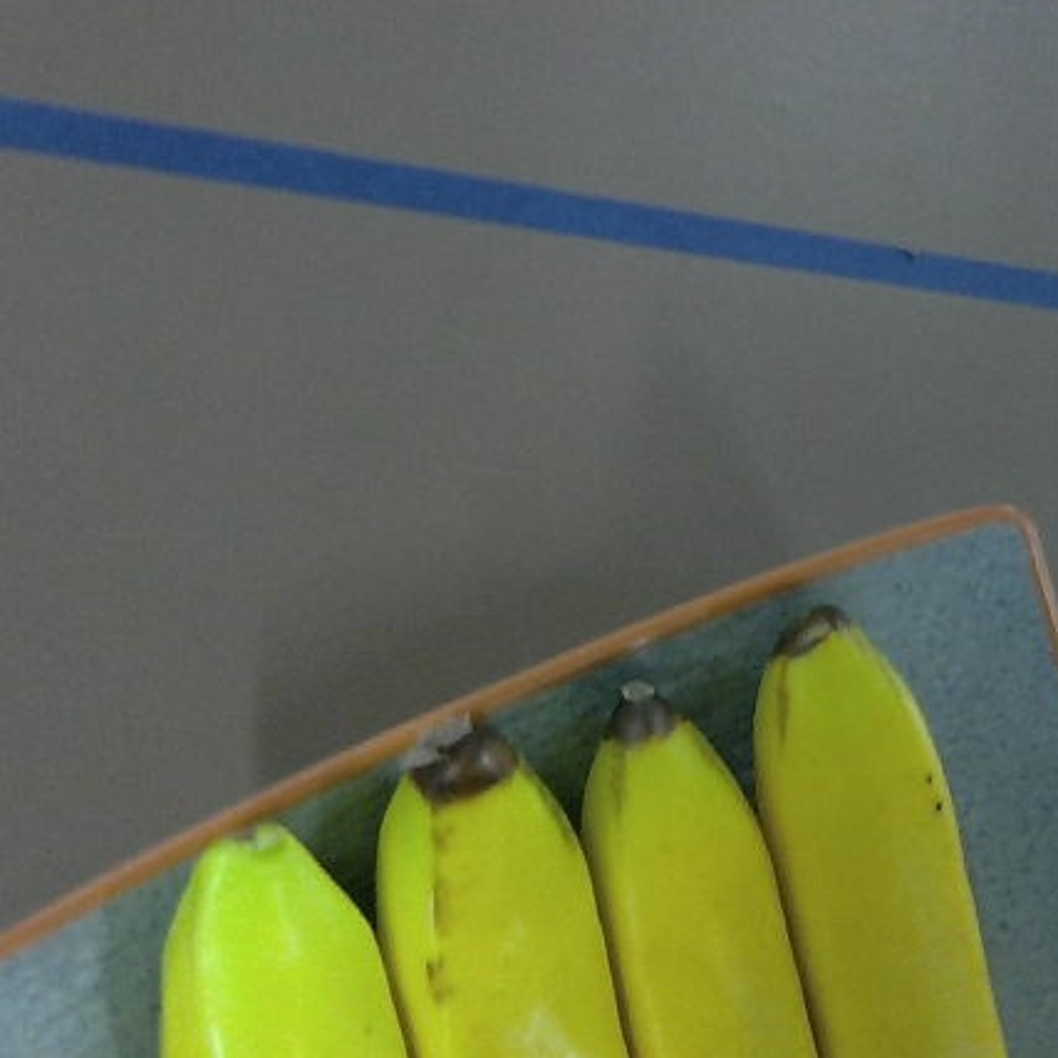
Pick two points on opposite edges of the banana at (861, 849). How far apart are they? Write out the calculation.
True size ≈ 3.4 cm
Edges: (780, 871), (957, 825)
Apparent size = √((957 - 780)² + (871 - 825)²) = 183 px
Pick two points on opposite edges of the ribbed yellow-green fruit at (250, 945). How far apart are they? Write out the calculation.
True size ≈ 3.1 cm
Edges: (164, 945), (375, 945)
Apparent size = 375 - 164 = 211 px
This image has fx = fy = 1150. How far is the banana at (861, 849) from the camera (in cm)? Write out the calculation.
Depth = focal length × true size / apparent size = 1150 × 3.4 / 183 = 21.4 cm
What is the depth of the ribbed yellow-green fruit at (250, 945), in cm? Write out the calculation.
Depth = focal length × true size / apparent size = 1150 × 3.1 / 211 = 16.9 cm
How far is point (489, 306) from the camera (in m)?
0.266
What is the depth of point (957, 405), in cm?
30.8
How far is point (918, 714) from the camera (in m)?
0.211
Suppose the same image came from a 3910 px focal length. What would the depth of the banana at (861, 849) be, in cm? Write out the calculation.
Depth = focal length × true size / apparent size = 3910 × 3.4 / 183 = 72.6 cm
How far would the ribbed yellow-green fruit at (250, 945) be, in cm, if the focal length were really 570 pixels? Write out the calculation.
Depth = focal length × true size / apparent size = 570 × 3.1 / 211 = 8.4 cm
